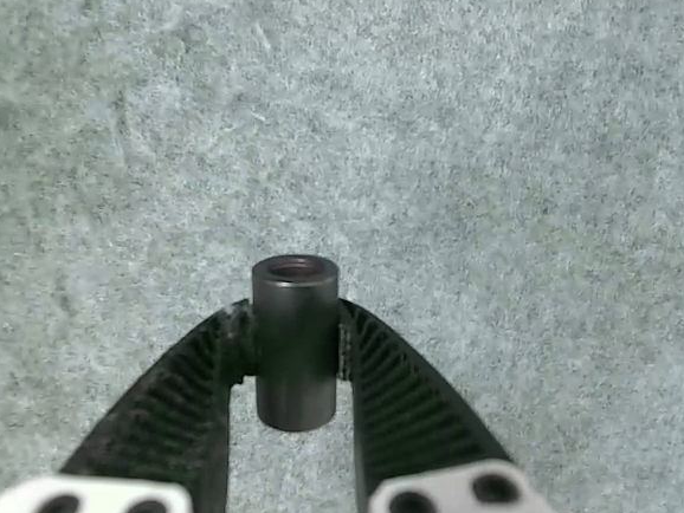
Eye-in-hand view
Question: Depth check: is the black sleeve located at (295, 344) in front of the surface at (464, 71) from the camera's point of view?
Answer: Yep.

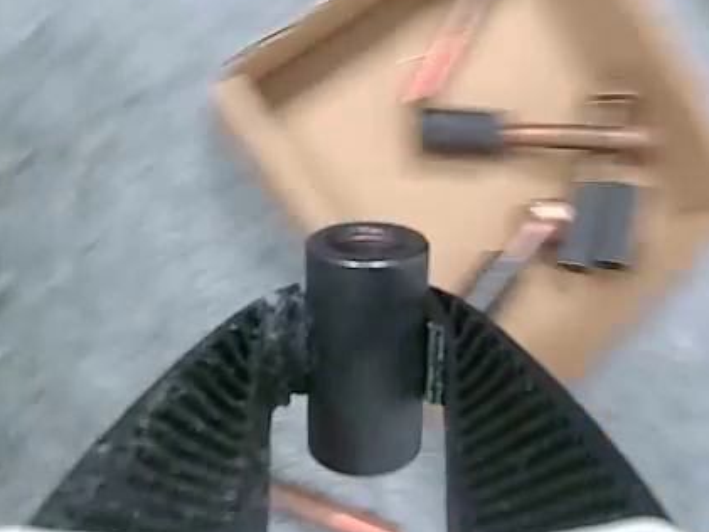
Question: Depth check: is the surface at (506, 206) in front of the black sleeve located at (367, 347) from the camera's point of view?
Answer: Nope.

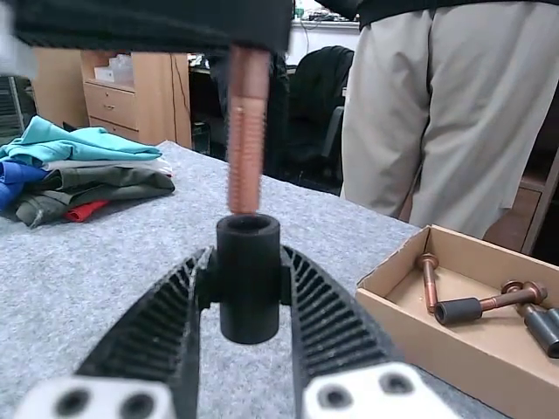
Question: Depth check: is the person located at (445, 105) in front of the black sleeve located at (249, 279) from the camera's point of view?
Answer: Nope.

